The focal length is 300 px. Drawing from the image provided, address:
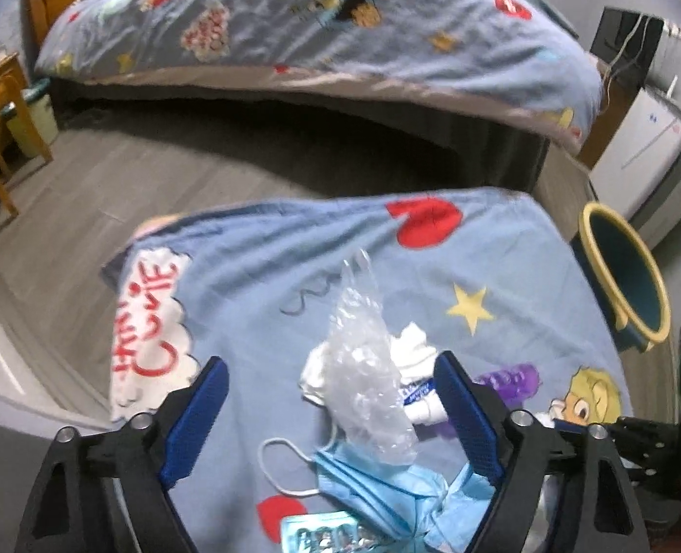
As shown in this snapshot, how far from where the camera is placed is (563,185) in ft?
2.94

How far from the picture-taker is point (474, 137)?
0.51 m

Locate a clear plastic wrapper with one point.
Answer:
(371, 387)

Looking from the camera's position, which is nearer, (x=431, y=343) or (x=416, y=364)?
(x=416, y=364)

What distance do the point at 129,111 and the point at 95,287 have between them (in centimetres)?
80.8

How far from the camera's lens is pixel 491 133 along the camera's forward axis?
19.02 inches

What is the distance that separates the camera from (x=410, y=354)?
8.64 inches

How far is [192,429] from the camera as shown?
0.07m

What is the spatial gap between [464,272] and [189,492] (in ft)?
0.99

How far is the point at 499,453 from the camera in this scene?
0.06 metres

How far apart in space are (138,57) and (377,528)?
108.5 cm

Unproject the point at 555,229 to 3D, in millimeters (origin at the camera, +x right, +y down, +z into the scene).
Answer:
(301, -66, 337)

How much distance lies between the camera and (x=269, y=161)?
0.69 metres

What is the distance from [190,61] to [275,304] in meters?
0.70

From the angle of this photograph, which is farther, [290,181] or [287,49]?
[290,181]

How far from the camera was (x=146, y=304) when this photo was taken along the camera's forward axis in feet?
0.69

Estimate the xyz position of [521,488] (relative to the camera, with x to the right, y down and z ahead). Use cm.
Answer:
(4.2, 4.8, 4.6)

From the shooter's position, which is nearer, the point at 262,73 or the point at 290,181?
the point at 262,73
